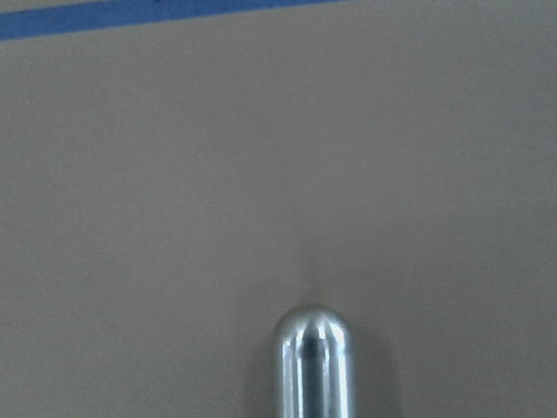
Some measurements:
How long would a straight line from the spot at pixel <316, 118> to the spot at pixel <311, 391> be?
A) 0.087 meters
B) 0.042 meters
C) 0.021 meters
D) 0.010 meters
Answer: A
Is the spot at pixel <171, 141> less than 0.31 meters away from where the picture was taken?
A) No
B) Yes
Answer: B
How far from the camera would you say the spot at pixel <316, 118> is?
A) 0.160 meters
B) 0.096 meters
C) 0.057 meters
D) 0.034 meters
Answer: A
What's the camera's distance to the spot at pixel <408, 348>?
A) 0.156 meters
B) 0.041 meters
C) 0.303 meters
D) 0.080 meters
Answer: A
